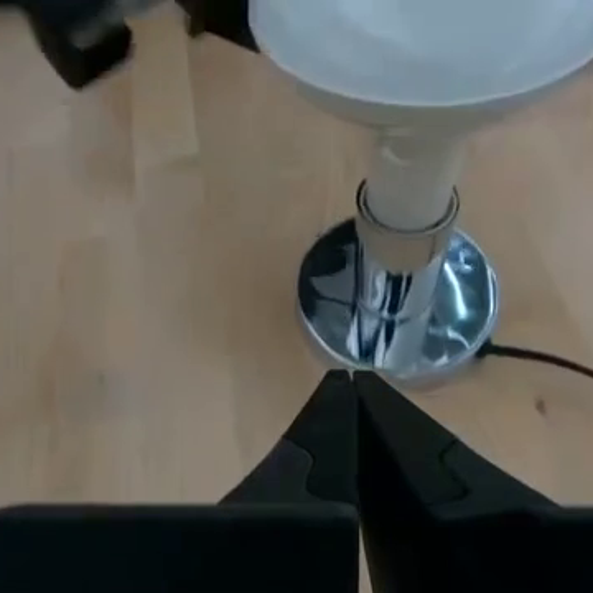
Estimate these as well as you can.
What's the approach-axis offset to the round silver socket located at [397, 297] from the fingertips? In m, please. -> 0.125 metres.
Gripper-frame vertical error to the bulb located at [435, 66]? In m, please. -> Up by 0.062 metres.
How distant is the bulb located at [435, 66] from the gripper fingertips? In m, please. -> 0.076 metres.
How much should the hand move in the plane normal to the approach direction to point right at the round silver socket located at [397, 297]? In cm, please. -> Right by 3.3 centimetres, down by 2.6 centimetres.
